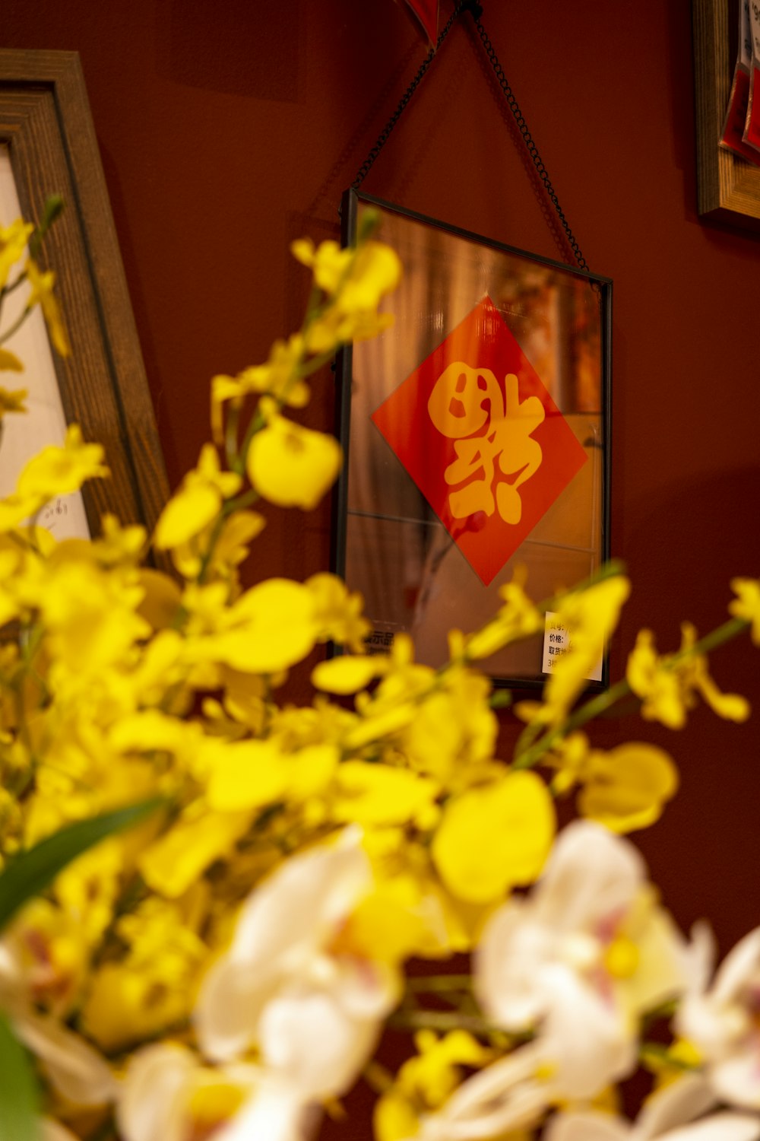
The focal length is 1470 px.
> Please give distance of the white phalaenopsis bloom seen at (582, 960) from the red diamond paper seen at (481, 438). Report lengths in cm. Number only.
43
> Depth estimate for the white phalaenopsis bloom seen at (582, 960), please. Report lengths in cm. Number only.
43
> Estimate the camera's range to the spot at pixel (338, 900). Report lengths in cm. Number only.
43
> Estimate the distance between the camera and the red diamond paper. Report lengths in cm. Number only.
81
